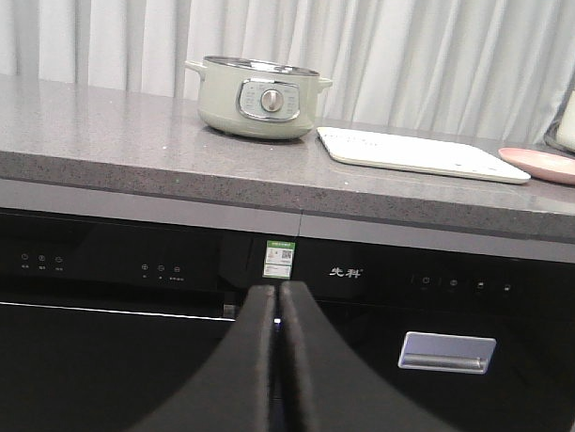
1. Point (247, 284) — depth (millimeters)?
~736 millimeters
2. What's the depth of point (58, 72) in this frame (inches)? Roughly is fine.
~47 inches
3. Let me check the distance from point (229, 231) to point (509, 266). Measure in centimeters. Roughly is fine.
~45 centimeters
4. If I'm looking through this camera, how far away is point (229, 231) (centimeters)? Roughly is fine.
~70 centimeters
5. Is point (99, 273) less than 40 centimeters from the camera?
No
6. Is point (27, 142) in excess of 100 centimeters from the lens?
No
